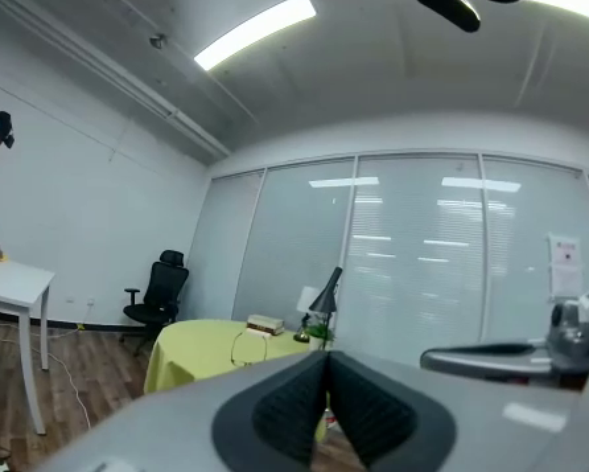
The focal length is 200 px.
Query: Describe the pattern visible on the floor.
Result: The floor has a brown wood-plank pattern with lighter and darker streaks.
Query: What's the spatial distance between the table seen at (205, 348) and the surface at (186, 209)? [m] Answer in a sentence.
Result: I'd say 2.5 metres.
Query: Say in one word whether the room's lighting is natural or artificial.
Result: Artificial
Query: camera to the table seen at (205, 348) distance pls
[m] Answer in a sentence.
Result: It's about 0.8 metres away.
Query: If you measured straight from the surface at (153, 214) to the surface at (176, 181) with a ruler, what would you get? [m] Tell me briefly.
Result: About 0.6 metres.
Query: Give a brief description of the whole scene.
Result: This is a wide-angle view of an office-like room with white walls, a wood-look floor and a row of glass panels with blinds. A black office chair stands in the corner near a table with a yellow-green cover, which holds books and a lamp. Part of a white table is at the left, and dark gripper fingers reach in from the bottom.
